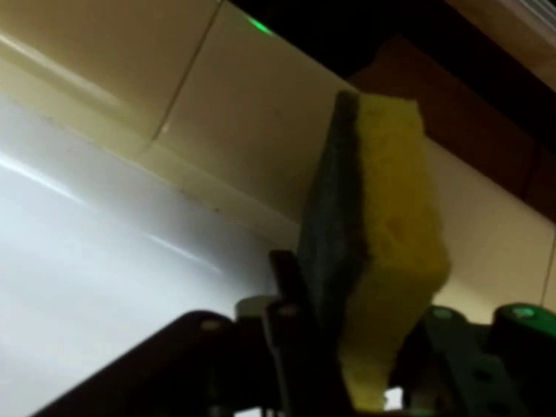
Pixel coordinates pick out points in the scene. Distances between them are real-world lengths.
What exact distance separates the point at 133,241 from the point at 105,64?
6.5 cm

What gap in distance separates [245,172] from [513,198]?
10.7 centimetres

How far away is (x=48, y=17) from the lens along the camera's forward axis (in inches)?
5.64

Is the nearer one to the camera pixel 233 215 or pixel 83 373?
pixel 233 215

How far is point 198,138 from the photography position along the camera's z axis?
0.160 meters

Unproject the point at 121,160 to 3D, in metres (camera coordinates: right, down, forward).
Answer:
(-0.049, -0.015, 0.168)

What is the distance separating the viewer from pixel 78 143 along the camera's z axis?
0.164 m

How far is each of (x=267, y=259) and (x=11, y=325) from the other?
0.555 ft

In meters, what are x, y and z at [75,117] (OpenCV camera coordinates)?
(-0.060, -0.027, 0.156)

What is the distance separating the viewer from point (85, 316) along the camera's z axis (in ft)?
0.965

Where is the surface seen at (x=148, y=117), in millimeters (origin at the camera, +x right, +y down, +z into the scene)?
(-37, -26, 153)

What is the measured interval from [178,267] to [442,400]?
0.120 metres

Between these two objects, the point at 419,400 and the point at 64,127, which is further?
the point at 64,127

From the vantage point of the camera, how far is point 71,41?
0.145 meters

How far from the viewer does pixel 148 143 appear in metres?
0.157

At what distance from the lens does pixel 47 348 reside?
0.941ft

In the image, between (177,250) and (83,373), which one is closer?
(177,250)

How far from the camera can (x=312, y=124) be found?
0.584ft

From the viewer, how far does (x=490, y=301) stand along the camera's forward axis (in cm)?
20.5

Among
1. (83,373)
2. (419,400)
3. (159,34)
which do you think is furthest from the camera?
(83,373)

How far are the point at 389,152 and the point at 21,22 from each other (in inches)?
4.02

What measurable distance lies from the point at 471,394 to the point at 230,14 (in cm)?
12.6

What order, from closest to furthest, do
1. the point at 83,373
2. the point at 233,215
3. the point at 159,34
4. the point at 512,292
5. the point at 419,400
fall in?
1. the point at 419,400
2. the point at 159,34
3. the point at 233,215
4. the point at 512,292
5. the point at 83,373
